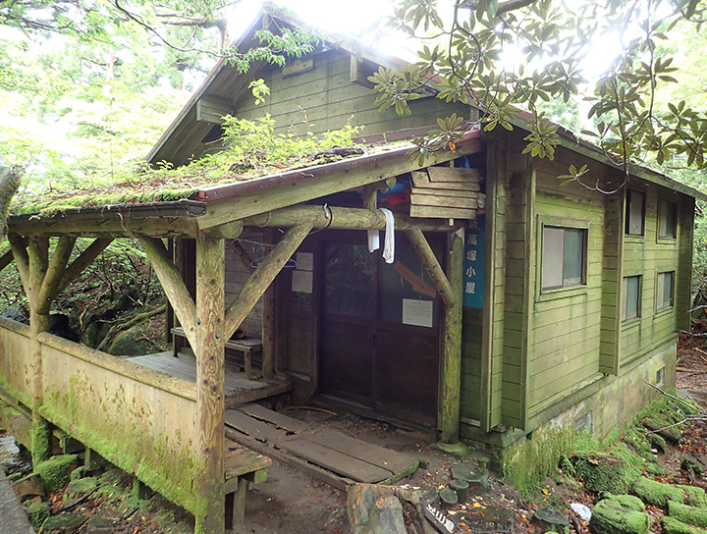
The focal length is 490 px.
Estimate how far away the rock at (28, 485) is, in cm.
525.4
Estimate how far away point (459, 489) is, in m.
4.512
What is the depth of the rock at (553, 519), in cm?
461.3
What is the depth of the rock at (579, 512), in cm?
544.5
